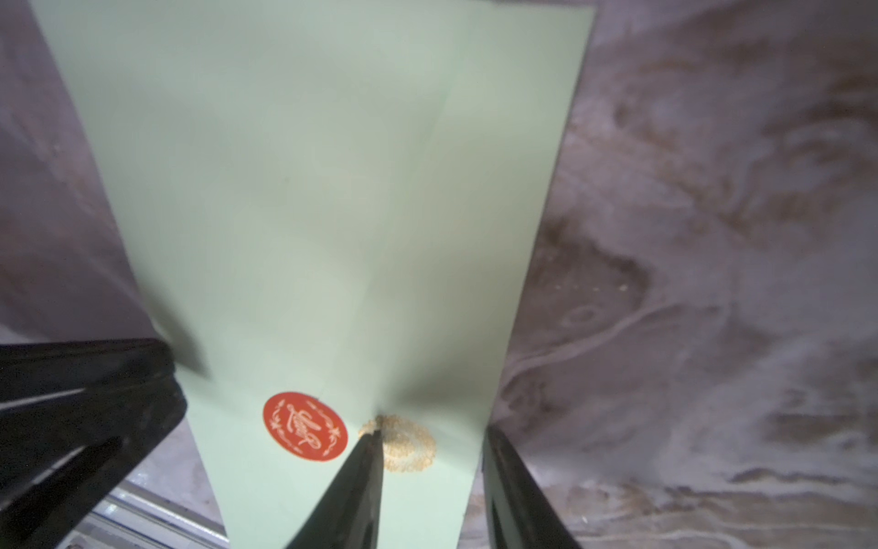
### In the frame, which way do you look from the red seal located at (306, 427) to find the light green envelope located at (324, 145): down or up?
A. down
B. up
B

### The red seal located at (306, 427) is fixed. To meet it, should the light green envelope located at (324, 145) go farther from the camera or closer to the camera? Pick one of those two.
A. closer
B. farther
B

### Tell me if the red seal located at (306, 427) is on the left or right side of the fingertips as seen in the image.
A. right
B. left
B

### To close up the space between the gripper and the light green envelope located at (324, 145), which way should the gripper move sideways?
A. left
B. right
A

